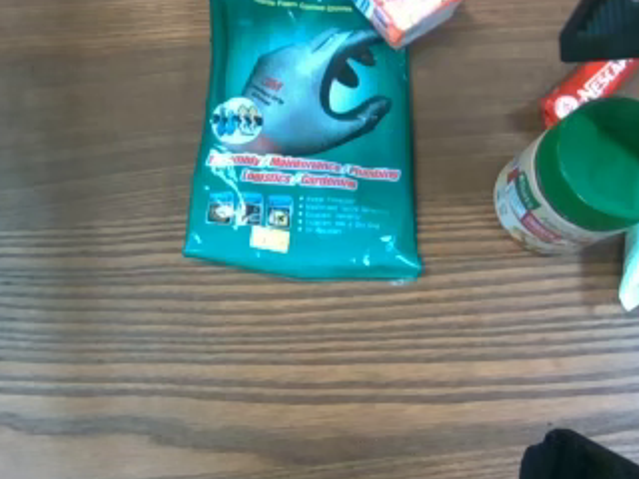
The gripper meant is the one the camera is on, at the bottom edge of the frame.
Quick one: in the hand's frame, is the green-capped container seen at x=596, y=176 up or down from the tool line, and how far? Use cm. 4.0 down
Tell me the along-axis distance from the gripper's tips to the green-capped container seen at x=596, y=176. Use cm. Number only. 22.4
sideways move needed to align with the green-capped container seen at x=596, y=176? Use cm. 17.9 to the right
